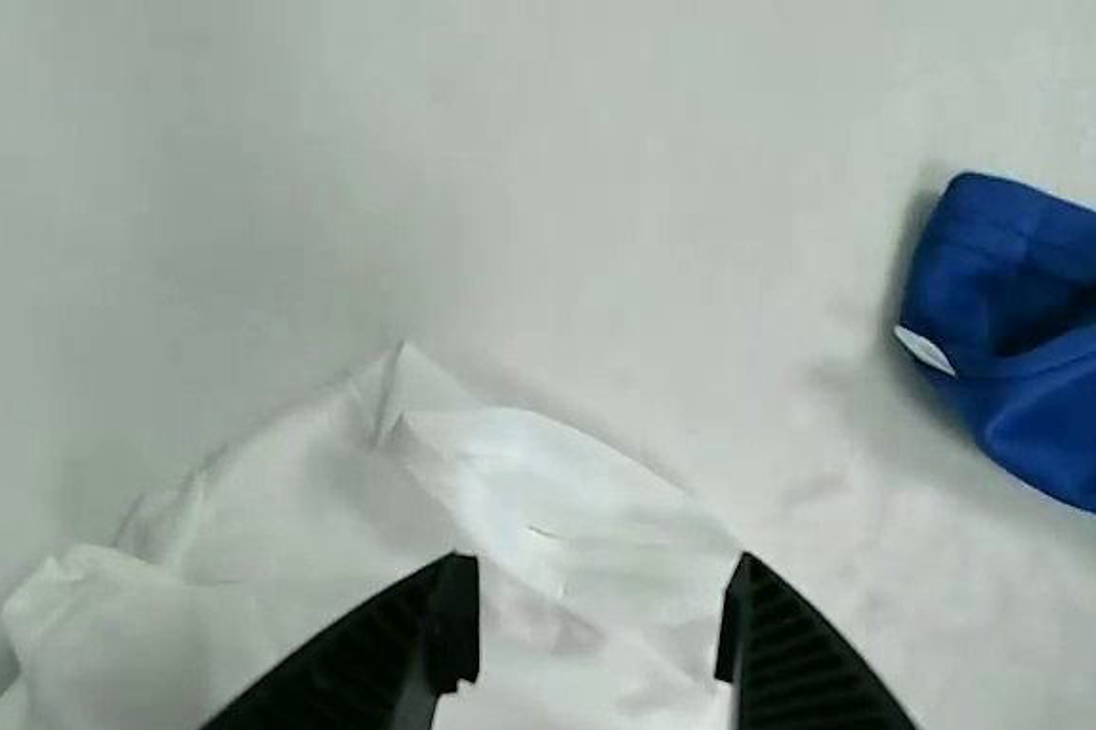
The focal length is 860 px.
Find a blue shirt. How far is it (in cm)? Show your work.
Location: (1043, 325)
Endpoints: (1010, 180), (1010, 474)
Size in the image = 474 - 180 = 294 px
Actual size ~ 7.6 cm
Depth = focal length * actual size / size in the image = 860 * 7.6 / 294 = 22.2 cm
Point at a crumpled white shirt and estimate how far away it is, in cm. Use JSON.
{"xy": [537, 497], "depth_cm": 24.4}
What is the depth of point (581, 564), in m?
0.241
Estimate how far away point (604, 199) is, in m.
0.252
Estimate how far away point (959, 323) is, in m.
0.223
